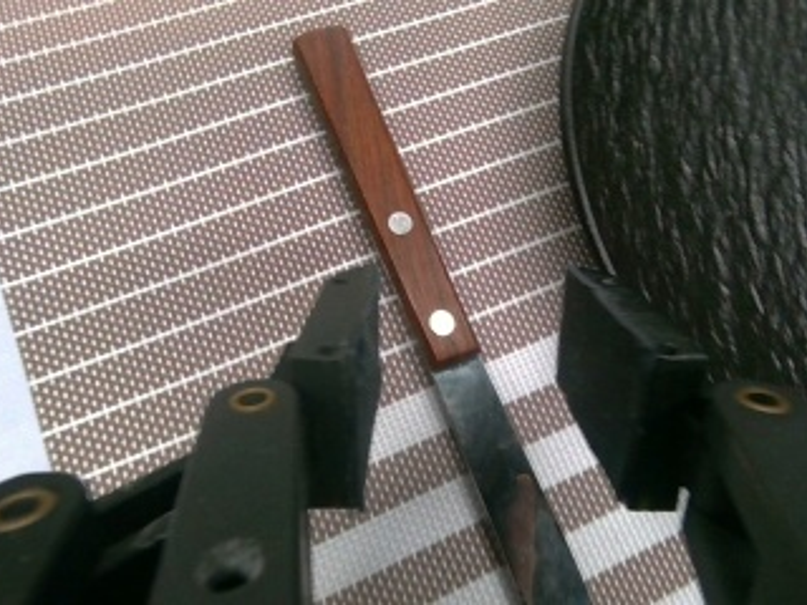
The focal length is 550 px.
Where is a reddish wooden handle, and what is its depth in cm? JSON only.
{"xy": [379, 190], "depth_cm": 13.9}
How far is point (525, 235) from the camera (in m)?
0.15
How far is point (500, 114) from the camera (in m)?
0.16
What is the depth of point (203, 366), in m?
0.13
